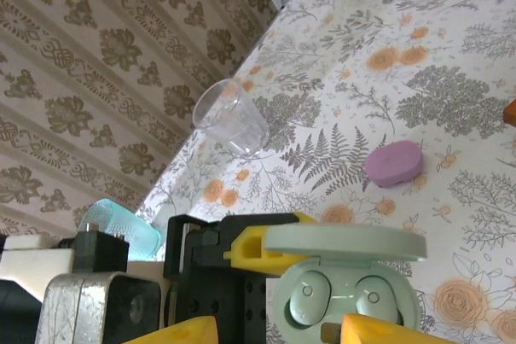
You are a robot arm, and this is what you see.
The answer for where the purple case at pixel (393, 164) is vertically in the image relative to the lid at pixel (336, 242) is up.
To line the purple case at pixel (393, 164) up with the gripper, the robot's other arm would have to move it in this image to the left.
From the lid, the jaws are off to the left as seen in the photo.
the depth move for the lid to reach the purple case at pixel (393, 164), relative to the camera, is farther
